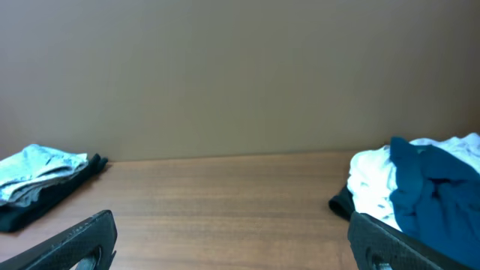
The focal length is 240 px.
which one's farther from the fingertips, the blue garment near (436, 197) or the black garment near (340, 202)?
the blue garment
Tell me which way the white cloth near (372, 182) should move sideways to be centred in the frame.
left
